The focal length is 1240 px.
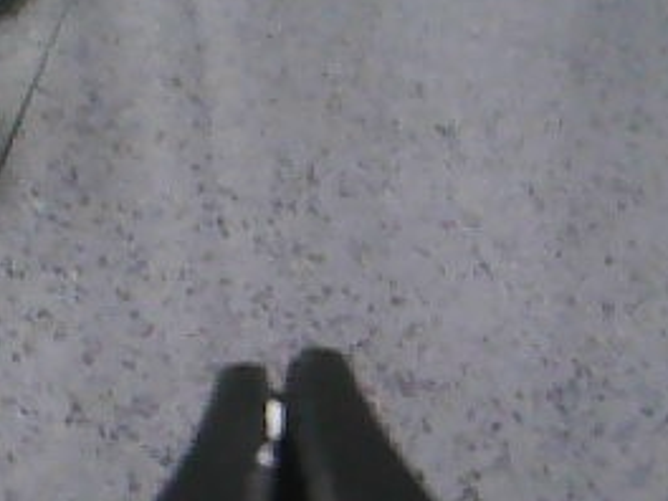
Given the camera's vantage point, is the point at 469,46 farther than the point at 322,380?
Yes

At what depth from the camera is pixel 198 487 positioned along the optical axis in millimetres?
91

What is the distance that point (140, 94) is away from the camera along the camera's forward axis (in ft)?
1.253

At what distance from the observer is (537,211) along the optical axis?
1.083 ft

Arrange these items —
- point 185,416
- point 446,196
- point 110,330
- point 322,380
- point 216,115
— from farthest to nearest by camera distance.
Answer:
point 216,115 > point 446,196 > point 110,330 > point 185,416 > point 322,380

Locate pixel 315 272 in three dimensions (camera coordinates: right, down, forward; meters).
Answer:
(-0.005, 0.005, 0.302)

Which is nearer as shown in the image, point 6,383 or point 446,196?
point 6,383

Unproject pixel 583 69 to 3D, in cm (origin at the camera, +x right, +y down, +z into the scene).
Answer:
(8.1, -5.9, 40.8)

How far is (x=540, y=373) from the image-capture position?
0.900 feet

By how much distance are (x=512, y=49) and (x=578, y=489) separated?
20.9 centimetres

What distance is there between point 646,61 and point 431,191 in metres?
0.120

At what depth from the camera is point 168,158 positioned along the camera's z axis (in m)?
0.348

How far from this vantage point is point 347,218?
324 millimetres

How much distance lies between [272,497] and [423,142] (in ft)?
0.908

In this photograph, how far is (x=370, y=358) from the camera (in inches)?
10.87

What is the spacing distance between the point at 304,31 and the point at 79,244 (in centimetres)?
15.2

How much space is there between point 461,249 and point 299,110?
0.086 meters

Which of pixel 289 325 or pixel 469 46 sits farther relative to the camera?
pixel 469 46

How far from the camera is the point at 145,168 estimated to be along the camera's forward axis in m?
0.342

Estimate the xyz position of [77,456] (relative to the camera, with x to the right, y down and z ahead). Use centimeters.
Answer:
(-5.0, 4.0, 24.6)

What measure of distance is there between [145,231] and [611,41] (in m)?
0.196

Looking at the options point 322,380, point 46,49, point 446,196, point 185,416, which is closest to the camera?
point 322,380

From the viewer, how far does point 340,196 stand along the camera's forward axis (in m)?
0.334
